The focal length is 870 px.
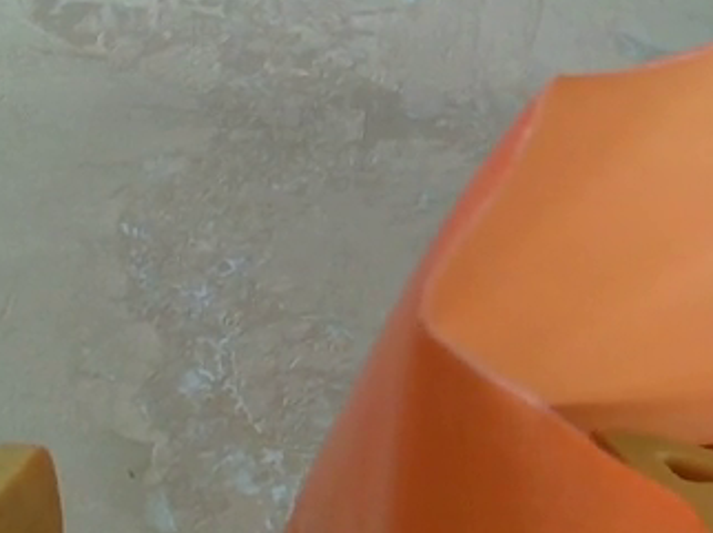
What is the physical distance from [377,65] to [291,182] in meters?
0.076

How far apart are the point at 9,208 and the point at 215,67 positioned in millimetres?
100

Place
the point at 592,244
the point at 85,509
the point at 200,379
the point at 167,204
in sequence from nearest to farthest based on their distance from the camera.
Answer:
the point at 592,244
the point at 85,509
the point at 200,379
the point at 167,204

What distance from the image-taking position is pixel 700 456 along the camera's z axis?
88 mm

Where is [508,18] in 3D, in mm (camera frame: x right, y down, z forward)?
(70, -114, 391)

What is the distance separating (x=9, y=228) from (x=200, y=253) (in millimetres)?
62

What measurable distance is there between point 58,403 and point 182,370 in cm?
3.7

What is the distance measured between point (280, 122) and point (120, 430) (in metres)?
0.132

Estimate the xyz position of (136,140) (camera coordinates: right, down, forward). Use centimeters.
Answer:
(-8.0, -4.5, 30.5)

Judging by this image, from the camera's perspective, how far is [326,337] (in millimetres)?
281

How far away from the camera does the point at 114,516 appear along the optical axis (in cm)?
23.7

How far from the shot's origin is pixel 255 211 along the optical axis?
0.301m

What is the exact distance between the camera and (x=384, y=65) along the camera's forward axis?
356 millimetres

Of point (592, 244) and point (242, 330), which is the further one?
point (242, 330)

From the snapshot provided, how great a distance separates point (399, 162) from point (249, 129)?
2.31 inches

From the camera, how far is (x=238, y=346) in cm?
27.2

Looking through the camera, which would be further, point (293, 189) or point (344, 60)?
point (344, 60)

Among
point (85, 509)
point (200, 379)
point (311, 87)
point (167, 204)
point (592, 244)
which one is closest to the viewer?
point (592, 244)

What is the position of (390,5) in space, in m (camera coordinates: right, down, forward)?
(0.015, -0.117, 0.378)

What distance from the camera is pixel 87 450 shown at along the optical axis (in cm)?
24.4

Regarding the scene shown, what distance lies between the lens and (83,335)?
262 millimetres

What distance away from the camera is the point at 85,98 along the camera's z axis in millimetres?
310
